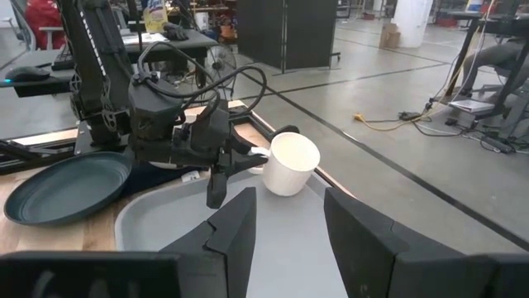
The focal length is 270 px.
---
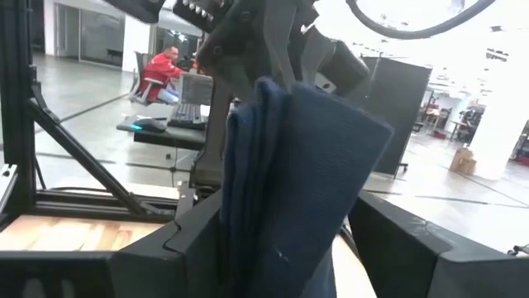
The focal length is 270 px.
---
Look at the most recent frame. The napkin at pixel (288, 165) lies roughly 3.4 cm from the fingertips.
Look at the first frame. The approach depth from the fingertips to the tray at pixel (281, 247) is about 22.9 cm.
